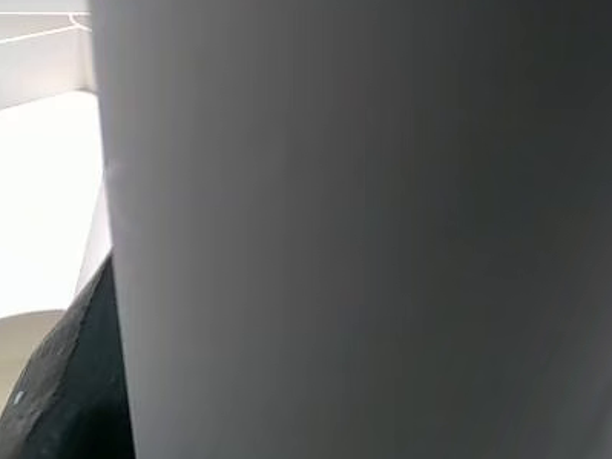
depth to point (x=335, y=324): 0.053 metres.
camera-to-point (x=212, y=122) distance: 0.048 metres.
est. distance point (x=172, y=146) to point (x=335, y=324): 0.020 metres.
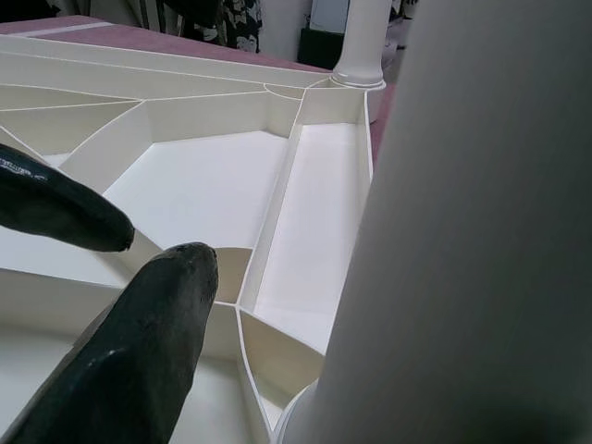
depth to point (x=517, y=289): 0.045 metres.
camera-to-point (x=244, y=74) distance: 0.416 metres.
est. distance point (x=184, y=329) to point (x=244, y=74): 0.389 metres.
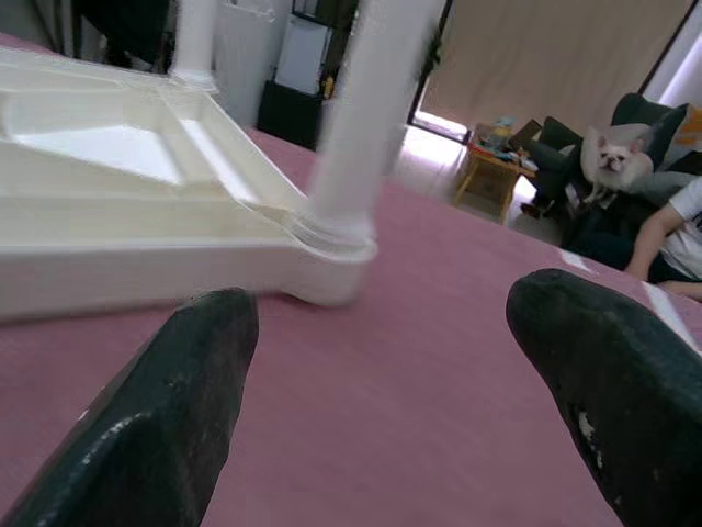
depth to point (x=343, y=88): 0.231 metres.
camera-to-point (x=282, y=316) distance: 0.271 metres.
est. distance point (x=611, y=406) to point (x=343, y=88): 0.201 metres.
